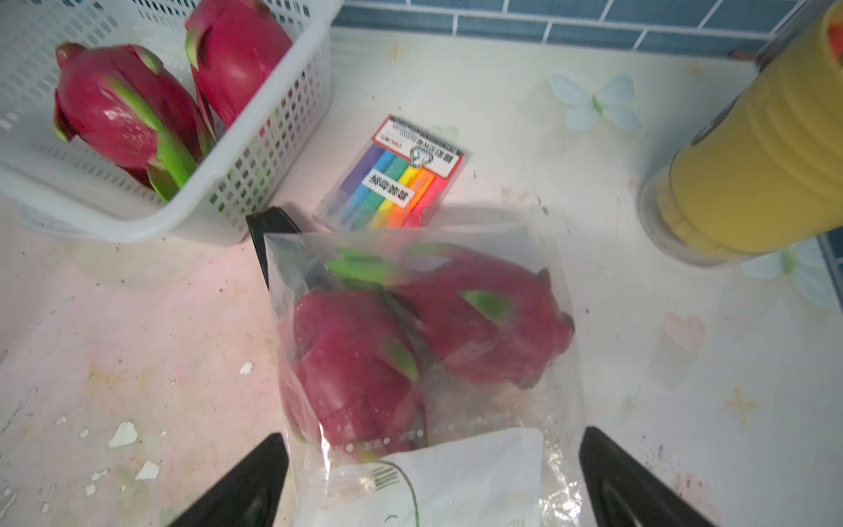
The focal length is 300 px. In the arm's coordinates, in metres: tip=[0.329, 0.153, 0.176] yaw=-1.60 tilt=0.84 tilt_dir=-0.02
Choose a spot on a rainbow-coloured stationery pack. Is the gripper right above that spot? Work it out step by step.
Rainbow-coloured stationery pack: at (396, 182)
Where the gripper would land: (428, 423)
Offset right in the image ≈ -0.033 m
Offset up in the image ≈ 0.201 m
Image right, in the arm's axes = (cos(yaw), sin(yaw)) = (cos(-1.60), sin(-1.60)) = (-0.029, -1.000)
Image up, in the arm's axes = (-sin(yaw), cos(yaw)) = (1.000, -0.029)
Move = offset right · image right + offset up · image up = -0.033 · (-0.029, -1.000) + 0.201 · (1.000, -0.029) = (0.202, 0.027) m
New position = tip + move = (0.329, 0.153) + (0.202, 0.027) = (0.531, 0.180) m
Distance to move = √(0.202² + 0.027²) = 0.204 m
Lined up (within 0.02 m)? 0.204 ≥ 0.02, so no
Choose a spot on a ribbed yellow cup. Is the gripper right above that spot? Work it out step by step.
Ribbed yellow cup: at (752, 159)
Where the gripper would land: (428, 423)
Offset right in the image ≈ 0.225 m
Offset up in the image ≈ 0.160 m
Image right, in the arm's axes = (cos(yaw), sin(yaw)) = (cos(-1.60), sin(-1.60)) = (-0.029, -1.000)
Image up, in the arm's axes = (-sin(yaw), cos(yaw)) = (1.000, -0.029)
Move = offset right · image right + offset up · image up = 0.225 · (-0.029, -1.000) + 0.160 · (1.000, -0.029) = (0.153, -0.230) m
New position = tip + move = (0.329, 0.153) + (0.153, -0.230) = (0.482, -0.077) m
Distance to move = √(0.153² + (-0.230)²) = 0.276 m
Lined up (within 0.02 m)? 0.276 ≥ 0.02, so no
